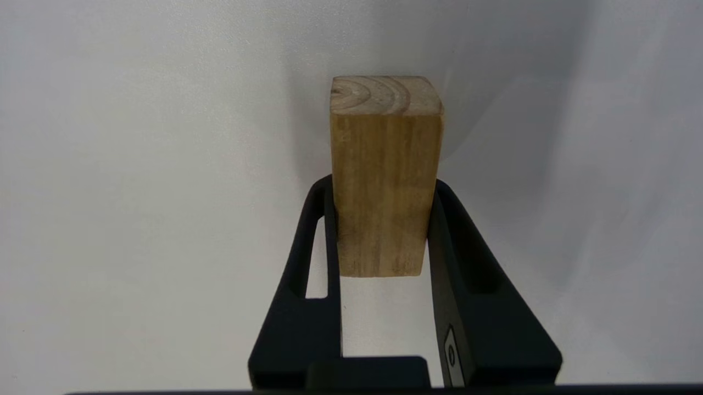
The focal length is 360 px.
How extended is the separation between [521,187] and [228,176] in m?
0.110

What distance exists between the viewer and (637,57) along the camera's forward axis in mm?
99

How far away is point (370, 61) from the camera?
0.353 ft

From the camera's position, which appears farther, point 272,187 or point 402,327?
point 402,327

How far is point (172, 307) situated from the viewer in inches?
7.50

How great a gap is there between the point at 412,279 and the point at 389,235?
60mm

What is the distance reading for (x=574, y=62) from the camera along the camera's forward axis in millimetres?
102

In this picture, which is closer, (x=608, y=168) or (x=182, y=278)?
(x=608, y=168)

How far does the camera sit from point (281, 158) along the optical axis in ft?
0.428

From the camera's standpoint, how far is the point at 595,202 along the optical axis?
12.7 cm

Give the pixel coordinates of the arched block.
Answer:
(386, 176)

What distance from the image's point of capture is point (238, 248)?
0.159 metres

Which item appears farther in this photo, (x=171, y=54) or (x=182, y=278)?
(x=182, y=278)

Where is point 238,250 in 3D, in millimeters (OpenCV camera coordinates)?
(-54, 22, 160)

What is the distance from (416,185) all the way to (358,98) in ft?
0.091

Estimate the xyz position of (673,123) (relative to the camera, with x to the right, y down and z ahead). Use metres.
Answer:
(0.098, -0.025, 0.108)

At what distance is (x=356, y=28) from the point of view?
4.05 inches

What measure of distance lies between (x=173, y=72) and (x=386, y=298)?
0.127m
